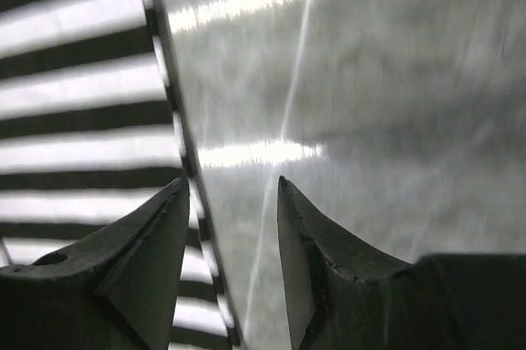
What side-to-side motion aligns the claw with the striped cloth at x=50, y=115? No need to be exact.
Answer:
12 cm left
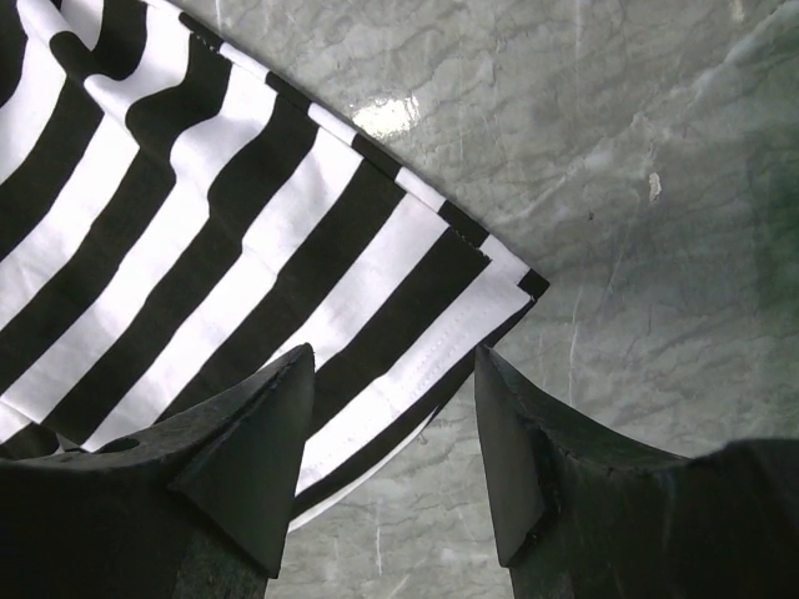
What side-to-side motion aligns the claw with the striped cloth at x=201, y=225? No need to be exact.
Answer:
8 cm left
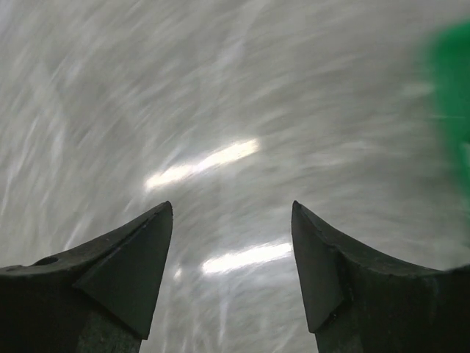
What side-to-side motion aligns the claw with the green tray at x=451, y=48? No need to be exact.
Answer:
17 cm right
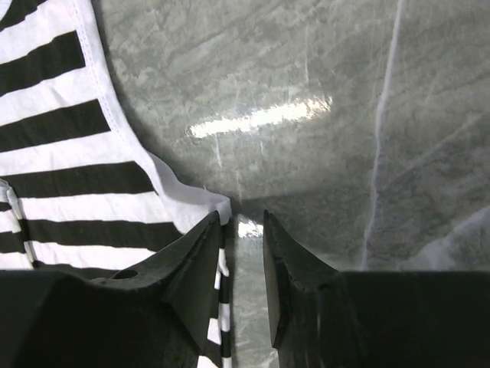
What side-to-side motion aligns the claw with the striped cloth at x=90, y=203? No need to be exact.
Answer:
10 cm left
